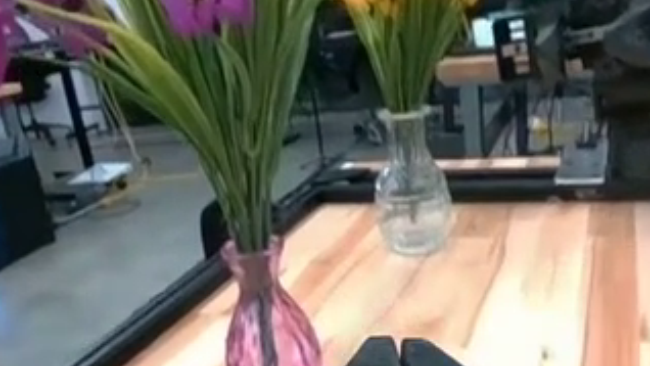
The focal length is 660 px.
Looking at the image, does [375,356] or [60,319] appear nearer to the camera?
[375,356]

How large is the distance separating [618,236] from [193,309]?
1.293ft

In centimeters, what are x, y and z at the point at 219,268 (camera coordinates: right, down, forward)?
(-10.0, 8.2, 62.5)

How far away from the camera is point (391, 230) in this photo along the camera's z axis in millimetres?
606

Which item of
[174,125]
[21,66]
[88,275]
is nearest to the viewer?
[174,125]

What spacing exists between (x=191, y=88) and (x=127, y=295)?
2637 mm

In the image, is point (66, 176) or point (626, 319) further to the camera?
point (66, 176)

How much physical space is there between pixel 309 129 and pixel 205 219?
408.6cm

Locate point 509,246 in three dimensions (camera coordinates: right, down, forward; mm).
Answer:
(173, 60, 615)

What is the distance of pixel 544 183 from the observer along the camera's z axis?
0.729 meters

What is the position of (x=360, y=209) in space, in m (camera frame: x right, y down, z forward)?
(0.042, 0.033, 0.786)

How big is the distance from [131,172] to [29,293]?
5.894 feet

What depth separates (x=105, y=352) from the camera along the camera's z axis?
48.4 cm

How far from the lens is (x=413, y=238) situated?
610 mm

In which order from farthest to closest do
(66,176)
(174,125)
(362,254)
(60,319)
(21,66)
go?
(66,176) > (21,66) > (60,319) > (362,254) > (174,125)

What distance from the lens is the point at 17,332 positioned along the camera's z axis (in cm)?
255.3

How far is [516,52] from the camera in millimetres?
587

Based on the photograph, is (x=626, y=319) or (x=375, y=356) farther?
(x=626, y=319)

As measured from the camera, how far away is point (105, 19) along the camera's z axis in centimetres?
27.9

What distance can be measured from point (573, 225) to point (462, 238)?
0.354 ft

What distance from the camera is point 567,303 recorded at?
494 millimetres

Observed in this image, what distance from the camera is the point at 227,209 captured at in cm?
35.9

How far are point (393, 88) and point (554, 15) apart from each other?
0.143 metres
